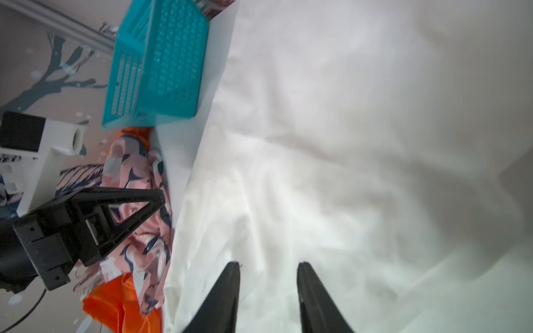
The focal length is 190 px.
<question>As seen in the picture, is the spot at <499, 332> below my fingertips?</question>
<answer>yes</answer>
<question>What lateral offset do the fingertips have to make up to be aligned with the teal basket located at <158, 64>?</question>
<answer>left: 17.7 centimeters</answer>
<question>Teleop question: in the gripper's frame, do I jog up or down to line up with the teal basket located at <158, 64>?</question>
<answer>up</answer>
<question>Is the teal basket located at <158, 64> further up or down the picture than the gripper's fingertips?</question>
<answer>up</answer>
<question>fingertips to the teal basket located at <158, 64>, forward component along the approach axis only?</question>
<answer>about 27.1 centimeters</answer>
